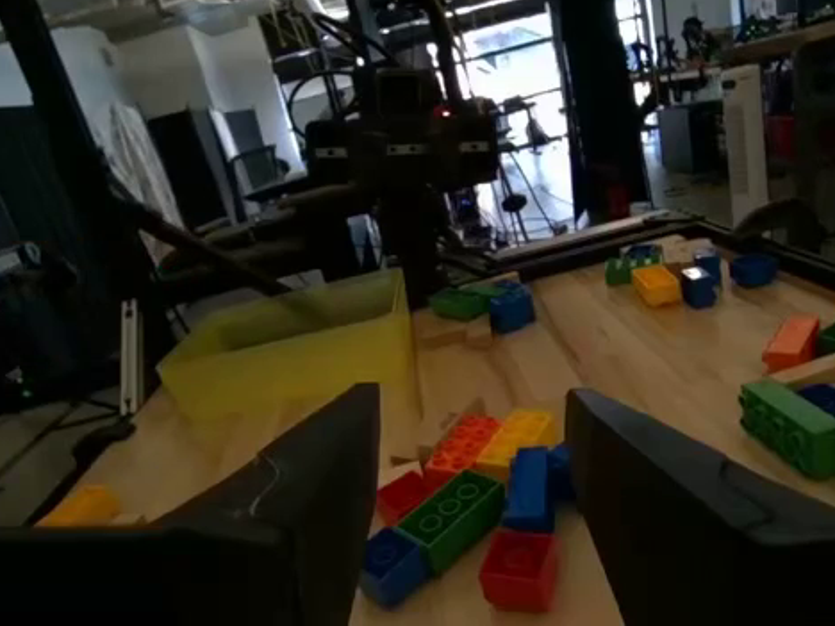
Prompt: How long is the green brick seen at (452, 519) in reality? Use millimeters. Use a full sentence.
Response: Tip to tip, the green brick seen at (452, 519) measures about 60 millimeters.

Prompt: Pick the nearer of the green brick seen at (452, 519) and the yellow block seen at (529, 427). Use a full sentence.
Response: Comparing the green brick seen at (452, 519) and the yellow block seen at (529, 427), the smaller distance from the camera belongs to the green brick.

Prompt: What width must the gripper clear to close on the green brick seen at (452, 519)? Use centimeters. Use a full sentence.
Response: To grasp the green brick seen at (452, 519), the gripper must open about 3.6 centimeters.

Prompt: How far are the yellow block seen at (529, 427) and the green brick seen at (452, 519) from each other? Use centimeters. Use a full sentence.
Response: The vector from the yellow block seen at (529, 427) to the green brick seen at (452, 519) has a length of 10.1 centimeters.

